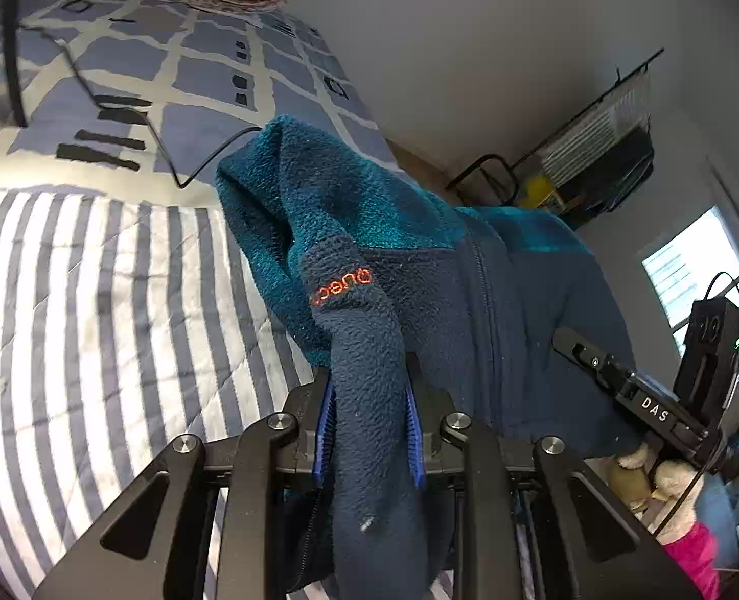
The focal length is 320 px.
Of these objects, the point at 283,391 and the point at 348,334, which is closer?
the point at 348,334

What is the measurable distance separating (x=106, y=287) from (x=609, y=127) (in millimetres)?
2286

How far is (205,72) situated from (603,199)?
2262 mm

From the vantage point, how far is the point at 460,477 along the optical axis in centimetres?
6.6

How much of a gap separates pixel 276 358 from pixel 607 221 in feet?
10.98

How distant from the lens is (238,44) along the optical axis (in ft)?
1.29

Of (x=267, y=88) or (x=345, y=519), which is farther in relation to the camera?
(x=267, y=88)

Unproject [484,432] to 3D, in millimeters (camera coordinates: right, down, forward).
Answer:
(30, 35, 73)

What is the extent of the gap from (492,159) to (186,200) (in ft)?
5.86

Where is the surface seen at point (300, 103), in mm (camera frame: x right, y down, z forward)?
(-111, -314, 421)

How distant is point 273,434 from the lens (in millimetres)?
72

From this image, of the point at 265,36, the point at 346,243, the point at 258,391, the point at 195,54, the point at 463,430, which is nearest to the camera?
the point at 463,430

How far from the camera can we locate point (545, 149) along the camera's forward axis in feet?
4.70

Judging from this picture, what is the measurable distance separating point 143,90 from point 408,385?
15.39 inches

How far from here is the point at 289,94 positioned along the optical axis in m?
0.42

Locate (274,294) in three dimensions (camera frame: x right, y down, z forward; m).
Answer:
(-0.040, -0.002, 0.127)

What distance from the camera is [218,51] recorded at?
1.124 ft

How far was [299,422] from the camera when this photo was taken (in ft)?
0.26

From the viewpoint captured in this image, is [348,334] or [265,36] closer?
[348,334]

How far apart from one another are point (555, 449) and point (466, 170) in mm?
1881

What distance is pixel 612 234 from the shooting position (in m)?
2.35

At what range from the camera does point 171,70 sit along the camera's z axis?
0.852 ft

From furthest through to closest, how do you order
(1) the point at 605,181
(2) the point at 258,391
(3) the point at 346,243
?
(1) the point at 605,181 → (2) the point at 258,391 → (3) the point at 346,243
